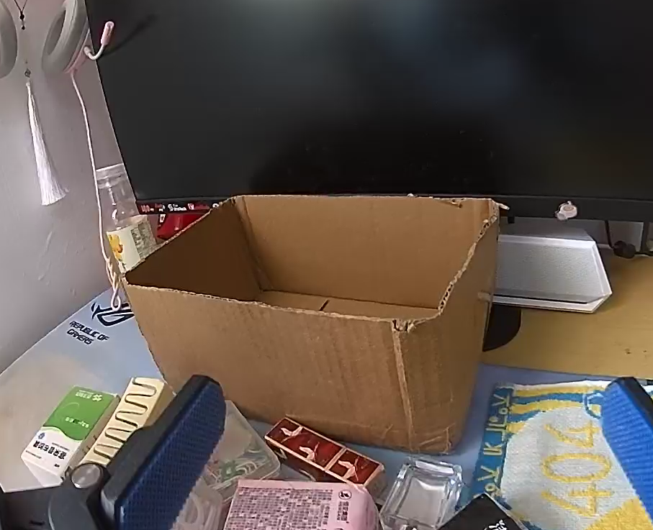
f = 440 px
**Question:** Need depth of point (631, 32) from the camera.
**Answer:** It's roughly 20.7 cm from the lens.

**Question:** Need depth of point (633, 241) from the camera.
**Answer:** It's roughly 40.5 cm from the lens.

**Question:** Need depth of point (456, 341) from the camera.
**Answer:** It's roughly 21.5 cm from the lens.

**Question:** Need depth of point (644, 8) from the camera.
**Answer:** It's roughly 19.4 cm from the lens.

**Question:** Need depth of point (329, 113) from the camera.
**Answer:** It's roughly 33.1 cm from the lens.

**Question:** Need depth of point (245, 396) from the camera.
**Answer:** It's roughly 27.3 cm from the lens.

